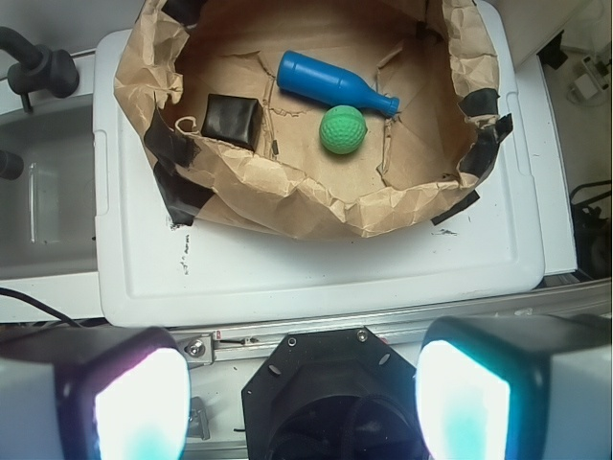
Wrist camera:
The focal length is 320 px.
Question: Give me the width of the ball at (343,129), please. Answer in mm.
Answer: Something like 40 mm.

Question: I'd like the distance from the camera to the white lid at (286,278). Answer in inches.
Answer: I'd say 11.2 in.

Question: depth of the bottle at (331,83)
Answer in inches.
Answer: Maybe 10.7 in.

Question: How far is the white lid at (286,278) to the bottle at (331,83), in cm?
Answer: approx 17.6 cm

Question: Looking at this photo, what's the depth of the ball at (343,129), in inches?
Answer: 10.3 in.

